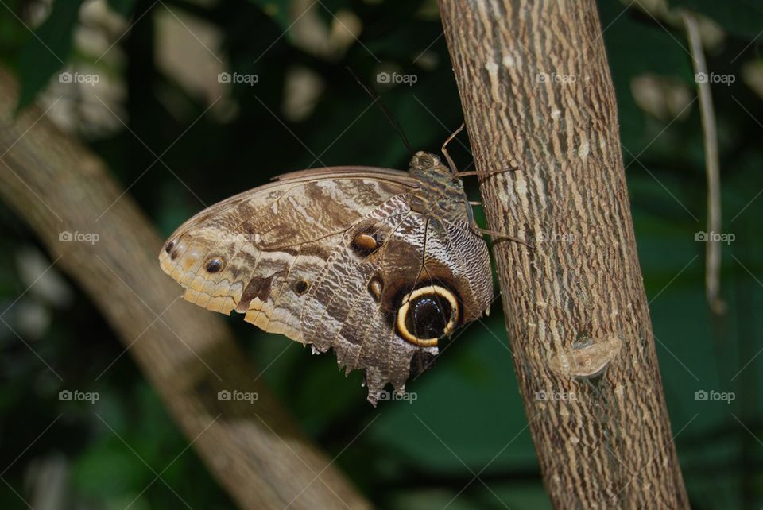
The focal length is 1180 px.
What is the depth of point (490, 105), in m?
0.26
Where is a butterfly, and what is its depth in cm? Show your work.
Location: (345, 263)
Edge pixels: (161, 251), (490, 272)
Size in pixels = √((490 - 161)² + (272 - 251)²) = 330 px
Physical size ≈ 8.6 cm
Distance from the camera = focal length · physical size / size in pixels = 1180 · 8.6 / 330 = 30.8 cm
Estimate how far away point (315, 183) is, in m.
0.30
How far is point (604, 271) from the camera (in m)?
0.27
